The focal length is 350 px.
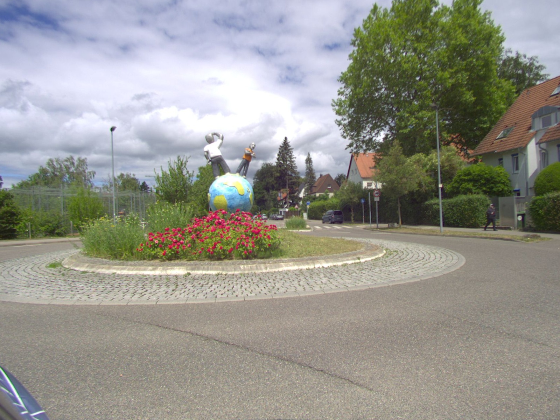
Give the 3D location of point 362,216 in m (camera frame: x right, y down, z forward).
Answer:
(10.40, 0.74, 44.00)

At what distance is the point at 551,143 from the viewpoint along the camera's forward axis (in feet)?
78.0

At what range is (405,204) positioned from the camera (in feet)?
110

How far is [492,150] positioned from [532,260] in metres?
22.1

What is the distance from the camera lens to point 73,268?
32.1ft

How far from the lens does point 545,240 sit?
641 inches

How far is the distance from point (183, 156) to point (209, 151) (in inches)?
795

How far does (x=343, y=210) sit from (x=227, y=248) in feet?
137

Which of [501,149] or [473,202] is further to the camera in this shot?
[501,149]

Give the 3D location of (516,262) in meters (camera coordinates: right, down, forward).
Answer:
(6.40, 1.38, 9.34)

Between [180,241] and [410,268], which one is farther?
[180,241]

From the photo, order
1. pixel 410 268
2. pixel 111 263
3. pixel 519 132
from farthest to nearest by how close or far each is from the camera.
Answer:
pixel 519 132 > pixel 111 263 > pixel 410 268

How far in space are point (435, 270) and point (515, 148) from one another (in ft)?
79.0

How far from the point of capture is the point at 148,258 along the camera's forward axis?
9794 millimetres

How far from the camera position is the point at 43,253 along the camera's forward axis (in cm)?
1494

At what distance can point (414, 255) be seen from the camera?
11.5 m

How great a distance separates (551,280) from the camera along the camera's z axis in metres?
6.89

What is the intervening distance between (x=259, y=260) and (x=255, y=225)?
2362 mm

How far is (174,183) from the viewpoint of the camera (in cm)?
3194

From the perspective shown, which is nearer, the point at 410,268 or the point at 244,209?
the point at 410,268

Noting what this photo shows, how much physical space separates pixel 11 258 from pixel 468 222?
88.9 feet

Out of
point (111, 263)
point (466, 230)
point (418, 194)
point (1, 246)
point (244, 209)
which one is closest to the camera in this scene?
point (111, 263)

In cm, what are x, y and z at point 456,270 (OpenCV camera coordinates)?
(425, 141, 833)
